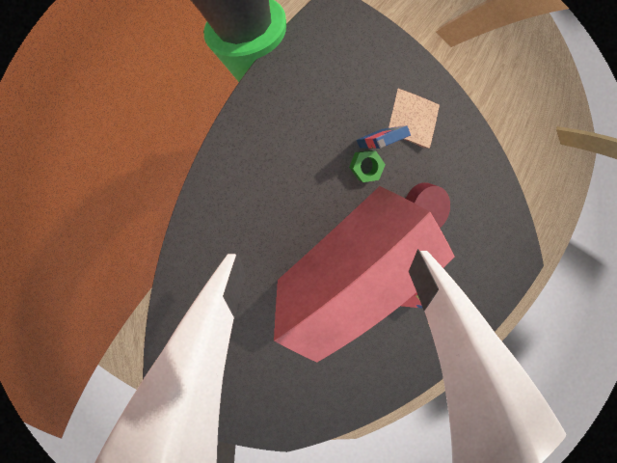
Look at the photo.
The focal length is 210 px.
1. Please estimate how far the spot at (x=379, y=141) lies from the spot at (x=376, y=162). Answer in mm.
53
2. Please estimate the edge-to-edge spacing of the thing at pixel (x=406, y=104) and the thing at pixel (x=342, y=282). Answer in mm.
64
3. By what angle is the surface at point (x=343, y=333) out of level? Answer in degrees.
0
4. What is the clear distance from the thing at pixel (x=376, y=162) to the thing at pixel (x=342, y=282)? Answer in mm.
13
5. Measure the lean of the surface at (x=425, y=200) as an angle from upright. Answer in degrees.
90
